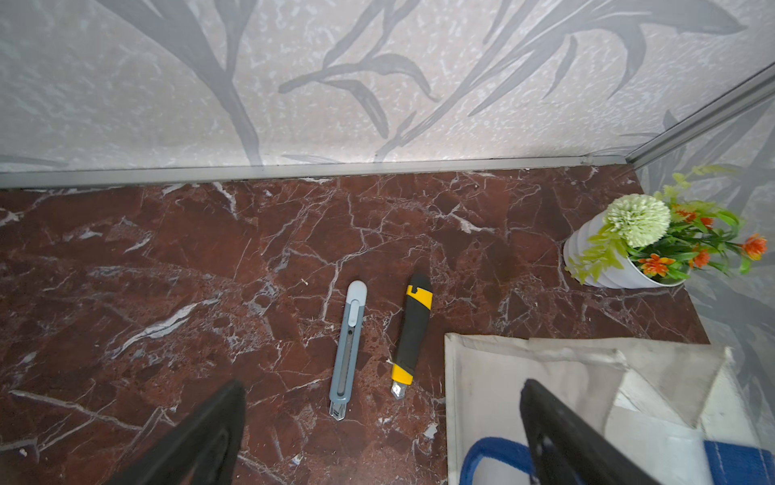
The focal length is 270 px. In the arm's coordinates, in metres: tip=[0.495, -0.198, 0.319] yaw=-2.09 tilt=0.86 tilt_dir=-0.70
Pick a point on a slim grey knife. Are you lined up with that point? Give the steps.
Slim grey knife: pixel (349, 347)
Where the gripper would land if lowered vertically: (340, 366)
Error right in the picture: about 0.010 m
Error up in the picture: about 0.022 m
Picture right, in the arm's axes = (cos(yaw), sin(yaw)) = (cos(-2.09), sin(-2.09)) = (-0.496, -0.868)
Picture up, in the arm's axes = (-sin(yaw), cos(yaw)) = (0.868, -0.496)
Move = error right * picture right + error up * picture up = 0.010 * (-0.496, -0.868) + 0.022 * (0.868, -0.496) = (0.014, -0.020) m
New position = tip + move = (0.495, -0.198) + (0.014, -0.020) = (0.509, -0.218) m
Length of the move = sqrt(0.014^2 + (-0.020)^2) = 0.024 m
Lined up (within 0.02 m)? 0.024 >= 0.02, so no
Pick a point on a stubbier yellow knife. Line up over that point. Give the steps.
Stubbier yellow knife: pixel (412, 331)
Where the gripper would land if lowered vertically: (340, 366)
Error right in the picture: about 0.097 m
Error up in the picture: about 0.043 m
Picture right, in the arm's axes = (cos(yaw), sin(yaw)) = (cos(-2.09), sin(-2.09)) = (-0.496, -0.868)
Picture up, in the arm's axes = (-sin(yaw), cos(yaw)) = (0.868, -0.496)
Move = error right * picture right + error up * picture up = 0.097 * (-0.496, -0.868) + 0.043 * (0.868, -0.496) = (-0.011, -0.106) m
New position = tip + move = (0.495, -0.198) + (-0.011, -0.106) = (0.484, -0.304) m
Length of the move = sqrt((-0.011)^2 + (-0.106)^2) = 0.107 m
Lined up before the move (within 0.02 m)? 0.107 >= 0.02, so no
